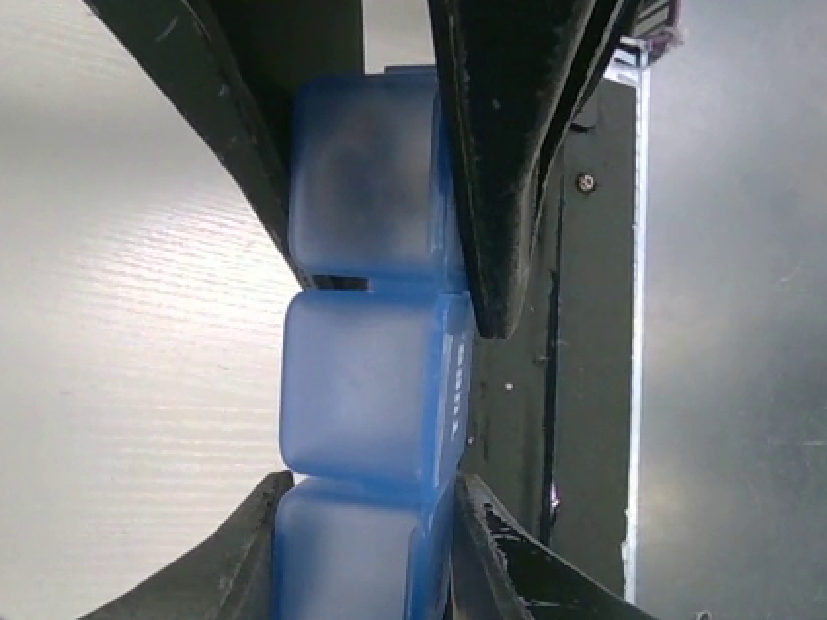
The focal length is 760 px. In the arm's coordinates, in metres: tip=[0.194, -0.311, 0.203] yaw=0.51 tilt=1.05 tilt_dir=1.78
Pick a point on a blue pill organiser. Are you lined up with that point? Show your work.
Blue pill organiser: pixel (379, 355)
Going straight down, the gripper lands at: (166, 480)
Offset right in the picture: about -0.020 m, ignoring height (the point only appears right of the landing spot because of the viewpoint)
Offset up in the picture: about 0.019 m
Picture right, in the arm's axes = (cos(yaw), sin(yaw)) = (cos(0.51), sin(0.51)) = (0.873, 0.488)
Picture up, in the arm's axes = (-sin(yaw), cos(yaw)) = (-0.488, 0.873)
Move = offset right * picture right + offset up * picture up = -0.020 * (0.873, 0.488) + 0.019 * (-0.488, 0.873) = (-0.027, 0.007) m
Goal = tip + move = (0.194, -0.311) + (-0.027, 0.007) = (0.167, -0.304) m
Distance to move = sqrt((-0.027)^2 + 0.007^2) = 0.028 m
Lined up (within 0.02 m)? 0.028 >= 0.02, so no
